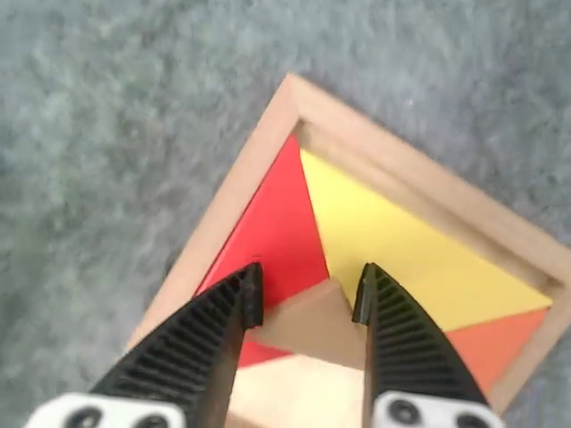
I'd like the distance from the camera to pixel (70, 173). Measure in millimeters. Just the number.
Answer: 132
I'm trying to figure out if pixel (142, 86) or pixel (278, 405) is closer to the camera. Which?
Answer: pixel (142, 86)
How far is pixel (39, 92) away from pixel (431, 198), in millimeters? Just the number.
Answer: 127
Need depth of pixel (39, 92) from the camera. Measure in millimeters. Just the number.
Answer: 127
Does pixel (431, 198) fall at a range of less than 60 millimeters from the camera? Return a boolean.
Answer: false
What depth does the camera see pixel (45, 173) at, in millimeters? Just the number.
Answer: 131
